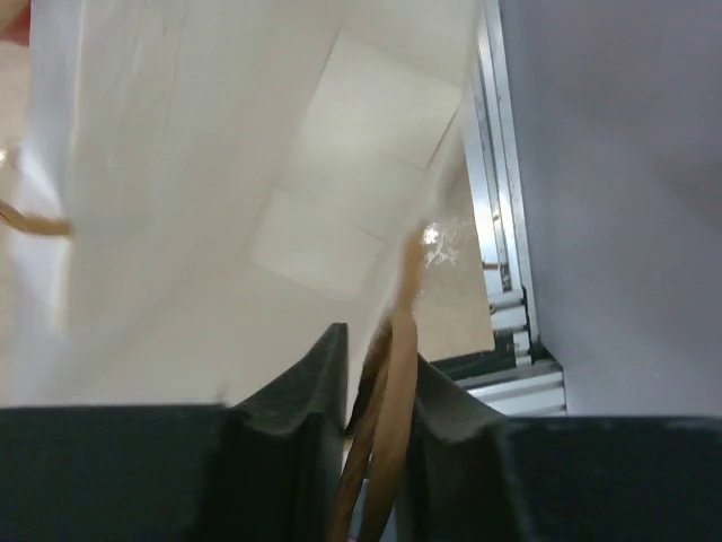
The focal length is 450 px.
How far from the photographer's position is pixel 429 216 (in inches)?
15.76

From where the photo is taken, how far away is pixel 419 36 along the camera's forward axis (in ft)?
1.128

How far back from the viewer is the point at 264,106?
0.351 m

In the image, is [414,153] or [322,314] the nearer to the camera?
[414,153]

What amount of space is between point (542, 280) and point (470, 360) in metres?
0.108

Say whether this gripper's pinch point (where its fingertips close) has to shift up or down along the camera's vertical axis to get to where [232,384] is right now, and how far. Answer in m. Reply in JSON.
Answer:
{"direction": "down", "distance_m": 0.078}

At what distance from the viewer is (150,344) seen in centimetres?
39.1

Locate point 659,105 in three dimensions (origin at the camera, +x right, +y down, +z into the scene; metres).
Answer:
(0.138, -0.082, 0.210)

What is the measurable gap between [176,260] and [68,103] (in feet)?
0.462

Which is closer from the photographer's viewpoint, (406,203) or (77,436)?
(77,436)

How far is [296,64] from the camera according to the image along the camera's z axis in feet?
1.127

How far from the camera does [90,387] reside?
39.4 centimetres

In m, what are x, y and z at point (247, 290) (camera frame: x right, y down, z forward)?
(-0.107, 0.011, 0.389)

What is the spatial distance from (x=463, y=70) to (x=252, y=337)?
11.30 inches

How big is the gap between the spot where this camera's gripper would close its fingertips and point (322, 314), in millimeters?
251

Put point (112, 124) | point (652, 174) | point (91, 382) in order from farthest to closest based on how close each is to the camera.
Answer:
point (91, 382)
point (112, 124)
point (652, 174)

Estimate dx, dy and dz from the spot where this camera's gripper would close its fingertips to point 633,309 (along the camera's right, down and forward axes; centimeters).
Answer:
(16.9, 0.2, 13.1)

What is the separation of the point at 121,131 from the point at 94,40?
6.4 centimetres

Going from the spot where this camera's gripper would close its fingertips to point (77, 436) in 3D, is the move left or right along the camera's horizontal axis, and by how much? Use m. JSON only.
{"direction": "left", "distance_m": 0.020}

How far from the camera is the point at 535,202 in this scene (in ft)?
1.269

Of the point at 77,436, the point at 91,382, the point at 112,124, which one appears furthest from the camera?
the point at 91,382

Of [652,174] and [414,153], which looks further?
[414,153]

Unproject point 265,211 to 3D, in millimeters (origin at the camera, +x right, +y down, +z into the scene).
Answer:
(-88, -56, 374)

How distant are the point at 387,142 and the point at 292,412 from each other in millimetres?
316

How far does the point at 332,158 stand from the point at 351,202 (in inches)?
1.53

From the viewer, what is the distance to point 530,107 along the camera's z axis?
345 millimetres

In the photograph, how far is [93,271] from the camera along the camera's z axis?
1.228ft
